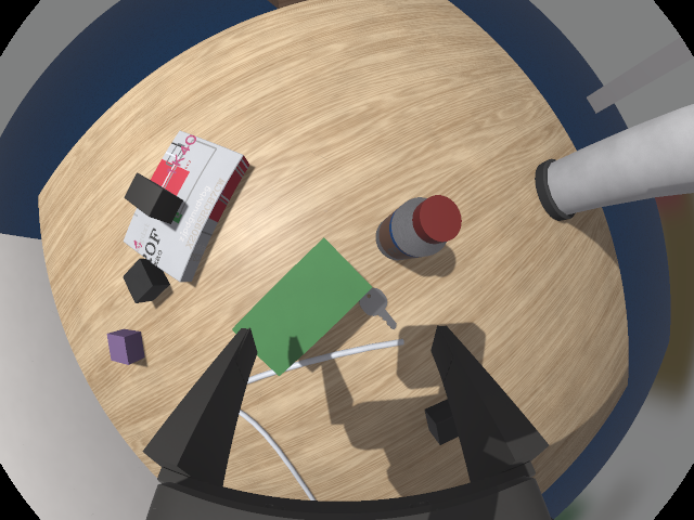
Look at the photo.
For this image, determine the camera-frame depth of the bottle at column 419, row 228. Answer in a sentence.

The bottle at column 419, row 228 lies at roughly 0.149 m from the camera.

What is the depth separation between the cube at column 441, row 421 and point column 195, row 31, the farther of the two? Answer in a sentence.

The offset in depth of point column 195, row 31 relative to the cube at column 441, row 421 is 0.788 m.

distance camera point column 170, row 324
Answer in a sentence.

The range from the camera to point column 170, row 324 is 0.214 m.

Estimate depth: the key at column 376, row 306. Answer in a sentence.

The depth of the key at column 376, row 306 is 0.233 m.

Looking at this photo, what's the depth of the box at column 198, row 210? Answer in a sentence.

Measured from the camera, the box at column 198, row 210 is 0.199 m away.

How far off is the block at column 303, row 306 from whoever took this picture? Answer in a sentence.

The block at column 303, row 306 lies at roughly 0.167 m from the camera.

